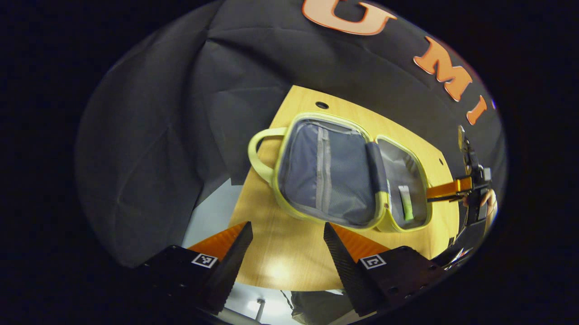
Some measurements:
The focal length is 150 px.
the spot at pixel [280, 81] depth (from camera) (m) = 0.585
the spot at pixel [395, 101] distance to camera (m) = 0.501
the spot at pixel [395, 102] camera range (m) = 0.505
